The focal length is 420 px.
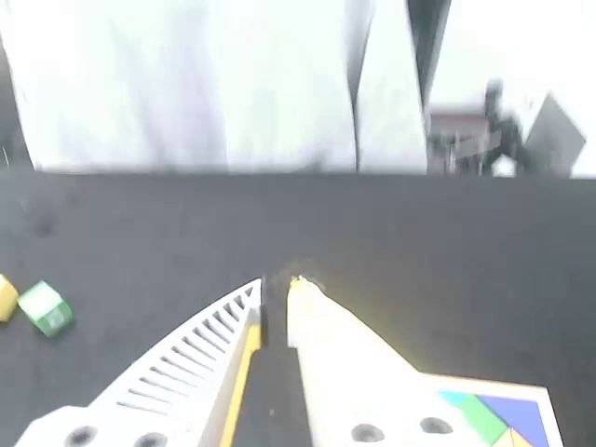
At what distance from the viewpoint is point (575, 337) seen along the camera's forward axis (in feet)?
1.246

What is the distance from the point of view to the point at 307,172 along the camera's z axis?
56.6 centimetres

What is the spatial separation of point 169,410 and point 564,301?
43.9 centimetres

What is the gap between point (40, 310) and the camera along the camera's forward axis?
0.408 metres

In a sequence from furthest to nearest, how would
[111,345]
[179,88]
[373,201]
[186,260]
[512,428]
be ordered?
[179,88] > [373,201] > [186,260] > [111,345] > [512,428]

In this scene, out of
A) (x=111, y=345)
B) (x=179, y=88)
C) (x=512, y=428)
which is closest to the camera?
(x=512, y=428)

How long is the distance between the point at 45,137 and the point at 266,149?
326mm

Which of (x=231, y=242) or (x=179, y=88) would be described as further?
(x=179, y=88)

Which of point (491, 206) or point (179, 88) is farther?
point (179, 88)

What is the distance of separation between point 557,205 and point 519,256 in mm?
103

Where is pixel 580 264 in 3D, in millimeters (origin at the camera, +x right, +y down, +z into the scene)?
(301, 47, 437)

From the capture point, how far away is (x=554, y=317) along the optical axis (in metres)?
0.396

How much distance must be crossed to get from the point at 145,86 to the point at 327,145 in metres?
0.284

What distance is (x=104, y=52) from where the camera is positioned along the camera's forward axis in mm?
565

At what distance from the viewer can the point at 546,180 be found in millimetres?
529

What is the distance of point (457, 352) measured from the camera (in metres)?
0.376

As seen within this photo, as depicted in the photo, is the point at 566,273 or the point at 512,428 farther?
the point at 566,273

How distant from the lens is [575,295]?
410mm

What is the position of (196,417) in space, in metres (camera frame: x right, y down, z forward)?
(-0.016, 0.035, 0.075)

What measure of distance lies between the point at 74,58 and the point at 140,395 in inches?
23.70

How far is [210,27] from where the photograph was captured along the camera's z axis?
21.72 inches

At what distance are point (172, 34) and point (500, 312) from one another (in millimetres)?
504

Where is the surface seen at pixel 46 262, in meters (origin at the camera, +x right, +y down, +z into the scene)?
(-0.273, 0.050, 0.481)
